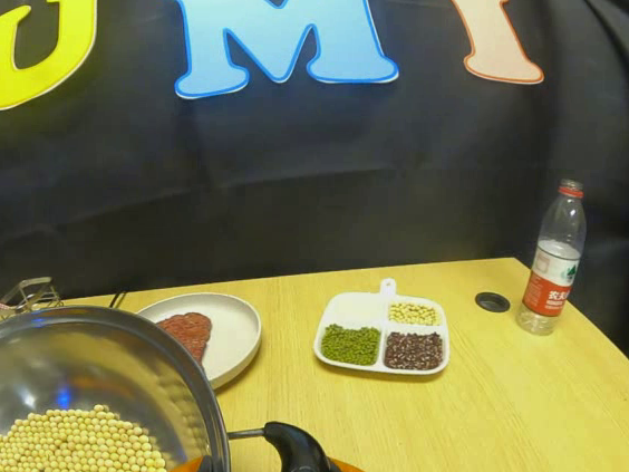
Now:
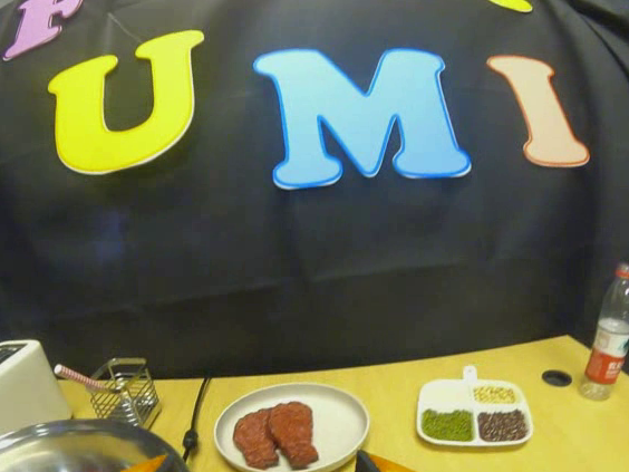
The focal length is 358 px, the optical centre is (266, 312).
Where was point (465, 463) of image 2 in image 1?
[364, 392]
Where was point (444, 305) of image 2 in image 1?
[365, 216]
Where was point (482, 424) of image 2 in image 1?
[390, 346]
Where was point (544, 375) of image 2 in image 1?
[478, 297]
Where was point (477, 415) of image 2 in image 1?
[387, 335]
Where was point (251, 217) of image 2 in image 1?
[155, 130]
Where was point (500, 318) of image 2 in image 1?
[431, 234]
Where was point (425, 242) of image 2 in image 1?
[341, 149]
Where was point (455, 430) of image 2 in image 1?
[358, 350]
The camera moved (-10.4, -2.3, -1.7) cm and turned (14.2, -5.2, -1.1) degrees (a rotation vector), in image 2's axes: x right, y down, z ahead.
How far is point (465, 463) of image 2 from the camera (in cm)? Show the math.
Match in image 1: (364, 392)
Lens distortion: too large to triangulate
Depth ≈ 34.5 cm
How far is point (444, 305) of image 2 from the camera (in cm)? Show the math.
Match in image 1: (365, 216)
Lens distortion: too large to triangulate
Depth ≈ 60.5 cm
